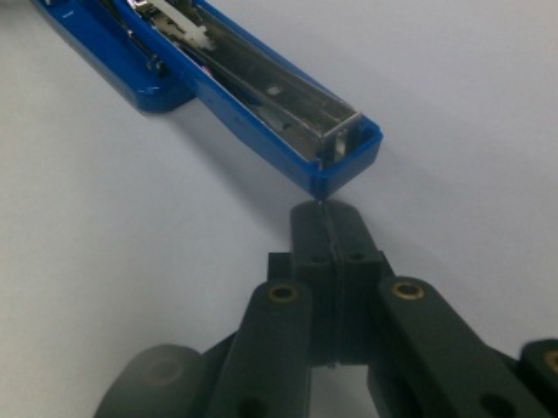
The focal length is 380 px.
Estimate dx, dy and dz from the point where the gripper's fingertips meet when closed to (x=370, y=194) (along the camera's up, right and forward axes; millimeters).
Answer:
(14, 21, 20)

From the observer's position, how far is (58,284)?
118mm

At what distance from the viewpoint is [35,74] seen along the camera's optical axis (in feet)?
0.553

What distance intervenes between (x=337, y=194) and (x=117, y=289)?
0.078 metres

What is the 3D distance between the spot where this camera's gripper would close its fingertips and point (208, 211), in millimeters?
40

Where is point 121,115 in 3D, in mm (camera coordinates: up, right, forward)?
(38, -64, 154)

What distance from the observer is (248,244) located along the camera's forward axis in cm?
12.3

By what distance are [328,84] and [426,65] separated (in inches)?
1.79

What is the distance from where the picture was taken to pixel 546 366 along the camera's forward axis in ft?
0.175

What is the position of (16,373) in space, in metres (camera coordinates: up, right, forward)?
(-0.046, -0.072, 0.105)

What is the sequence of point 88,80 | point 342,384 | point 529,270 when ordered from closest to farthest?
point 342,384, point 529,270, point 88,80

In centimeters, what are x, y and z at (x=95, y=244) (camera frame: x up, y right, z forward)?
(-1.2, -6.0, 12.5)

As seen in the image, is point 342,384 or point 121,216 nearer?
point 342,384

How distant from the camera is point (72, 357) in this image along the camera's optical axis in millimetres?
107

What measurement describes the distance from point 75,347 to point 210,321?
0.038 m

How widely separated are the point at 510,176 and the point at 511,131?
23 millimetres

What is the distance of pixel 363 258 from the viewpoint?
3.08 inches

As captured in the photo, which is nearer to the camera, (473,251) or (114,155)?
(473,251)

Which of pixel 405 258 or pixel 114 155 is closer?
pixel 405 258

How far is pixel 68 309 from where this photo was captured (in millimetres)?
114

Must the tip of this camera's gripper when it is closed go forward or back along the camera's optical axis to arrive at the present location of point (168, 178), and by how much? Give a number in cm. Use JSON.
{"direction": "forward", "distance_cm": 2.5}

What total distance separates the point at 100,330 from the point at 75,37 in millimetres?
130

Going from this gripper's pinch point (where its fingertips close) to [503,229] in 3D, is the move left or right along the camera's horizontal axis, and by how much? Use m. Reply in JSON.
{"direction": "right", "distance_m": 0.063}

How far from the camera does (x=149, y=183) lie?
13.6cm

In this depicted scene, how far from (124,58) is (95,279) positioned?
0.091m

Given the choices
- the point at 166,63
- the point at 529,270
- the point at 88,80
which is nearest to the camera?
the point at 529,270

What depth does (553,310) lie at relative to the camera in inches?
4.30
